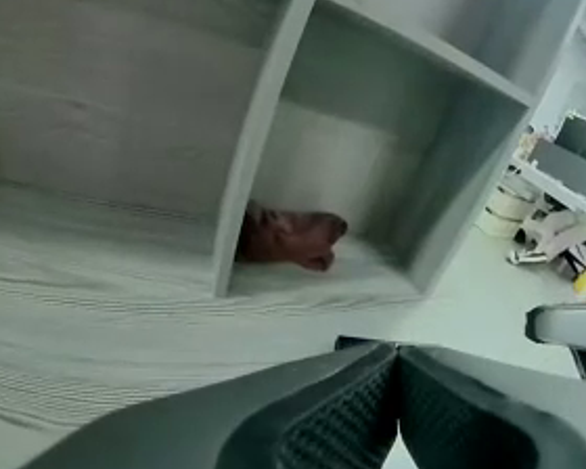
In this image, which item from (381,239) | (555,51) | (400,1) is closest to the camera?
(555,51)

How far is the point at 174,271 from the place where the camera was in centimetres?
32.8

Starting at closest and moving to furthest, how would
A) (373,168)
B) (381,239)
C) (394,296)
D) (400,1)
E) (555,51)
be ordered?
1. (555,51)
2. (400,1)
3. (394,296)
4. (373,168)
5. (381,239)

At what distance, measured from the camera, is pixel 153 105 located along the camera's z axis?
1.060ft

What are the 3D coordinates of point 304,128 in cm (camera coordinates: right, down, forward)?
(1.0, -12.4, 36.7)

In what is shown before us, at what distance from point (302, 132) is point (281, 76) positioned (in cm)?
16.9

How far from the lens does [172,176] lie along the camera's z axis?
14.67 inches

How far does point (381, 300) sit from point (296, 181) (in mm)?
183

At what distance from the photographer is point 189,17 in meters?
0.277

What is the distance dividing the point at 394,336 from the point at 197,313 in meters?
0.195

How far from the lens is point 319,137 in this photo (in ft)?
1.235

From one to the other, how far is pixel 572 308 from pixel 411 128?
1.021 feet

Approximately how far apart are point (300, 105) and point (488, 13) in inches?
10.91

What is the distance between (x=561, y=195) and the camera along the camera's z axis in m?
1.754

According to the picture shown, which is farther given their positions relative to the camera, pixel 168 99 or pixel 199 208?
pixel 199 208

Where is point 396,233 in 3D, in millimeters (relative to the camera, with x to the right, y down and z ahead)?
(156, 1, 469)

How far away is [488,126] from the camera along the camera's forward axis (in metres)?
0.302

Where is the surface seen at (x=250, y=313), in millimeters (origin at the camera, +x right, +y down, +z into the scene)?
(-42, 74, 312)

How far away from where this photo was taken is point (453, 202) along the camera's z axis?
35.5 centimetres

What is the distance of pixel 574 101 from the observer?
10.987 feet

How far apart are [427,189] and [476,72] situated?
206 mm

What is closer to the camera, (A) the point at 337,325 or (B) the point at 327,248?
(A) the point at 337,325

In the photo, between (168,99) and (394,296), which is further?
(394,296)
